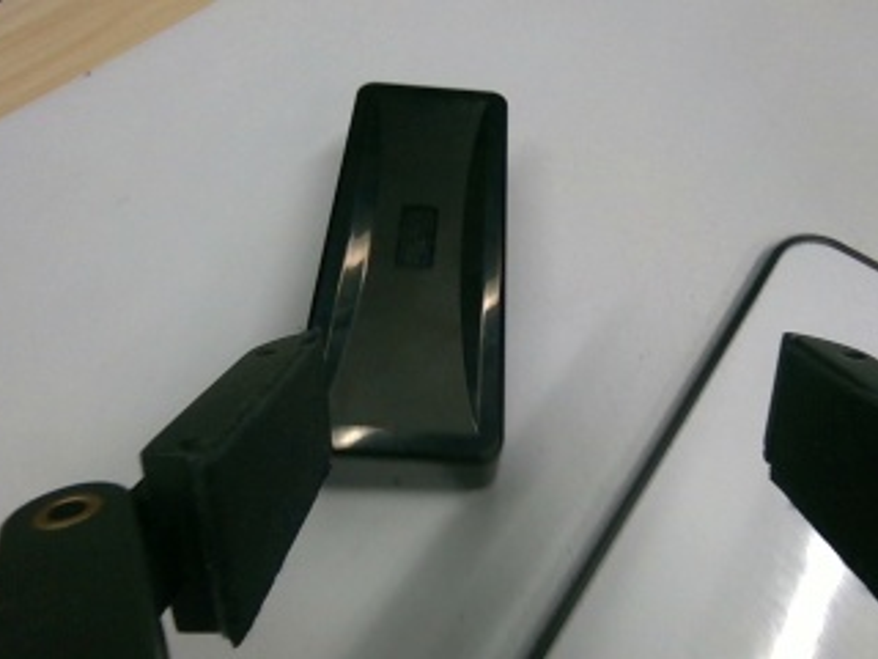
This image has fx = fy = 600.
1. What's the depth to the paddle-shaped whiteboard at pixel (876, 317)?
approximately 0.195 m
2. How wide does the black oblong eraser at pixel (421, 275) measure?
approximately 0.049 m
